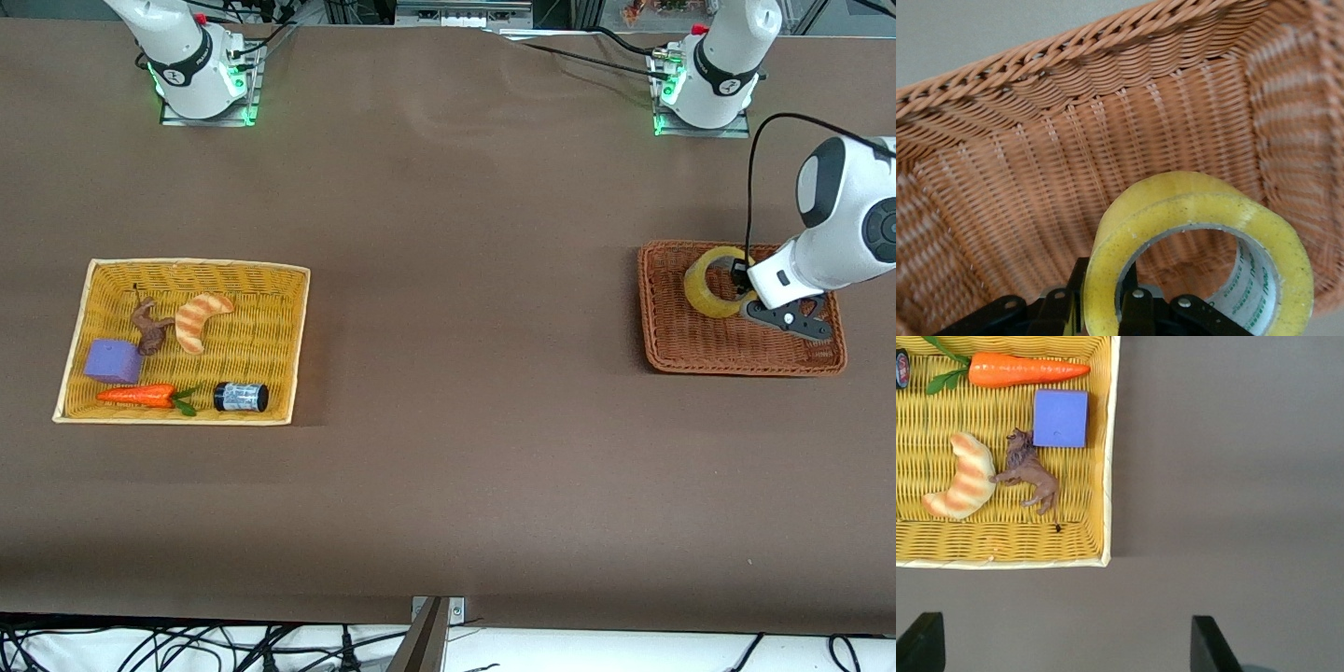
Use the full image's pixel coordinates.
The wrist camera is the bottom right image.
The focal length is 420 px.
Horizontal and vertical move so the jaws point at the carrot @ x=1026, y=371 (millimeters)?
left: 73 / up: 139

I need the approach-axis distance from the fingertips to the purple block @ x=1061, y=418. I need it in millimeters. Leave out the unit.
331

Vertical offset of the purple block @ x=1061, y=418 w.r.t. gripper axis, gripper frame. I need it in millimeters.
up: 82

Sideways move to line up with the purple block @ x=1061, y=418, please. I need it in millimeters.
left: 30

